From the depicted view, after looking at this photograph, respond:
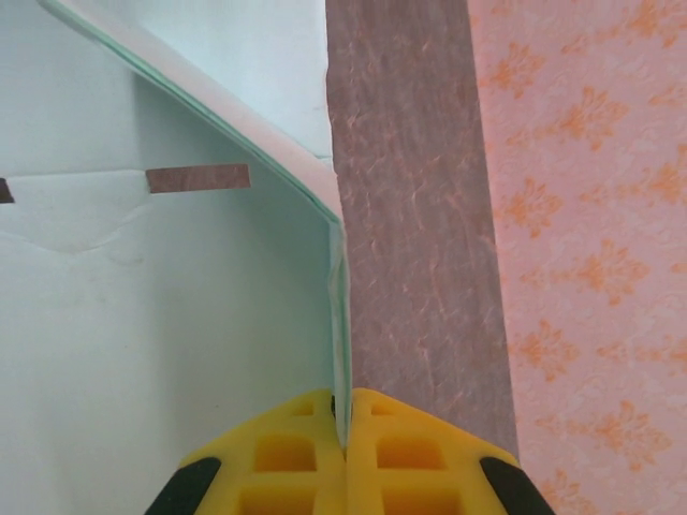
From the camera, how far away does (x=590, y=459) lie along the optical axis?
38.4cm

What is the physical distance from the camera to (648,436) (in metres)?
0.354

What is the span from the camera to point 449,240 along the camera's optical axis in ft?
1.187

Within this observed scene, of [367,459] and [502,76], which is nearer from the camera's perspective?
[367,459]

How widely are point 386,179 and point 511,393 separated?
0.267 m

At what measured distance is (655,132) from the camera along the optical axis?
35.0 cm

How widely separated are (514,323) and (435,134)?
210 millimetres

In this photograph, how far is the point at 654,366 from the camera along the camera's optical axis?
0.351 m

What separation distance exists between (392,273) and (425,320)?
53 mm

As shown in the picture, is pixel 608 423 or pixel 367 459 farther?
pixel 608 423

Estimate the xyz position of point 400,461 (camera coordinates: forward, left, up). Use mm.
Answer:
(71, -9, -36)

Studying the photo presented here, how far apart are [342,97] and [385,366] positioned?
183 millimetres

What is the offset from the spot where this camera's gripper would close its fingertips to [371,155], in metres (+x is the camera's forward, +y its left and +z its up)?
(0.202, -0.017, 0.105)

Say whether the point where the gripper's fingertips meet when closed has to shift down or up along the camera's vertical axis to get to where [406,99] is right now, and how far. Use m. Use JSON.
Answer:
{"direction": "up", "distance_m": 0.159}

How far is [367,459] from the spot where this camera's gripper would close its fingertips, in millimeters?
30

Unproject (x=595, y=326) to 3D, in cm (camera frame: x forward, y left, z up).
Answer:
(38.1, -22.7, -6.7)

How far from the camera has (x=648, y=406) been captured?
0.354 m

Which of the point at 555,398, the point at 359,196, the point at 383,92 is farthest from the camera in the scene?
the point at 555,398

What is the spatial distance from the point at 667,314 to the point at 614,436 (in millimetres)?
118

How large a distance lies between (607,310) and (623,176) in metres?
0.120

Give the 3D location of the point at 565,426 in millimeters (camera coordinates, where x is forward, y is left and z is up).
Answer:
(398, -208, -165)

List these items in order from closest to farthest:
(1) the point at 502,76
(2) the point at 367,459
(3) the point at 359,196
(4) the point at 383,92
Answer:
(2) the point at 367,459 < (3) the point at 359,196 < (4) the point at 383,92 < (1) the point at 502,76

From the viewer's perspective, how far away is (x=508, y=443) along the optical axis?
0.405 metres

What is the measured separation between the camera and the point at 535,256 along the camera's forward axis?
416mm

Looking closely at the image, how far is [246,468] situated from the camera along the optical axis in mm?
63

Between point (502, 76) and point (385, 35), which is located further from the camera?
point (502, 76)

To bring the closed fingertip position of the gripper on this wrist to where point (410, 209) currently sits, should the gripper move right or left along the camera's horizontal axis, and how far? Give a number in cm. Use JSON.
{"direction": "right", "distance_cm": 4.8}
